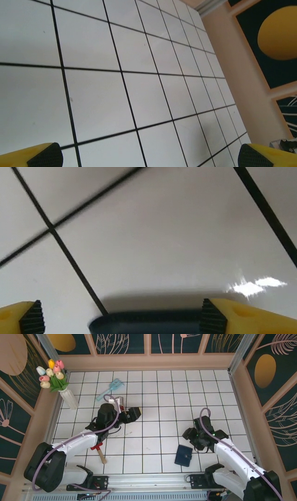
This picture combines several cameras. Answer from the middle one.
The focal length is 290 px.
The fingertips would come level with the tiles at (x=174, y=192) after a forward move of 0.05 m.
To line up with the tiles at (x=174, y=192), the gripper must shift right.
